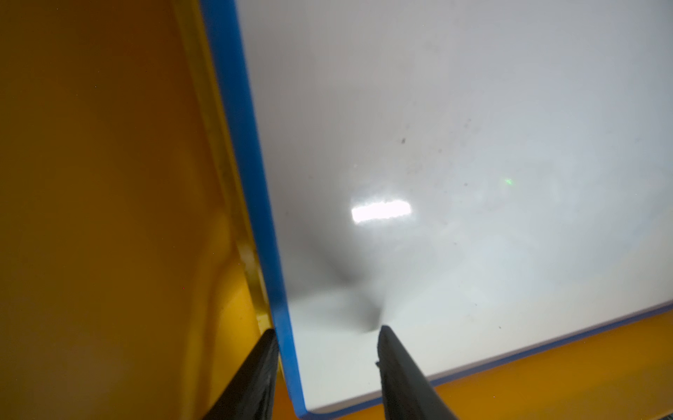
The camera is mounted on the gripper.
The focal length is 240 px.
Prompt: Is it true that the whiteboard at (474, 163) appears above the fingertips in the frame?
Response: yes

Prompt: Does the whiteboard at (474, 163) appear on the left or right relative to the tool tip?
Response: right

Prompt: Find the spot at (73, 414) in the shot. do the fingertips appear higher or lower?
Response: higher

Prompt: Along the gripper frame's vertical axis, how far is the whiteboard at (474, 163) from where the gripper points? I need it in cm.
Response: 6.8 up

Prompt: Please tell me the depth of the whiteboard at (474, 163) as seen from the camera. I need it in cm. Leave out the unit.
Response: 6.7

